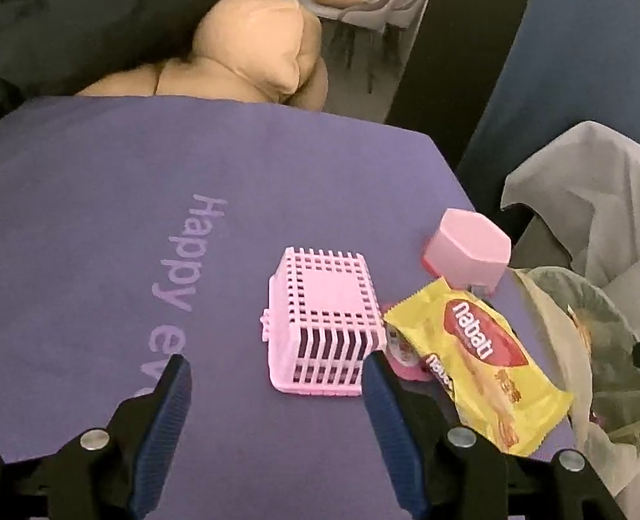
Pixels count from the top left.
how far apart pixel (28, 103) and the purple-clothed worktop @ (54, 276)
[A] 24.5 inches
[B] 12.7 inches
[B] 12.7 inches
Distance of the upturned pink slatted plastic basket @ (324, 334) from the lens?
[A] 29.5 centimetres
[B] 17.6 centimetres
[B] 17.6 centimetres
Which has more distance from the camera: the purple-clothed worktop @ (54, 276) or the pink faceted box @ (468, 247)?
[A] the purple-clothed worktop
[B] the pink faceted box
[B] the pink faceted box
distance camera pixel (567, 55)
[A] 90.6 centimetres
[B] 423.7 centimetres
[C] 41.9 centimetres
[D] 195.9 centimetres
[C] 41.9 centimetres
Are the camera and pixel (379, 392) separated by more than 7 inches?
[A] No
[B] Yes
[A] No
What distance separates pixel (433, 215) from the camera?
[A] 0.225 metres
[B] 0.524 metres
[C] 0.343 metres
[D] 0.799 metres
[C] 0.343 metres
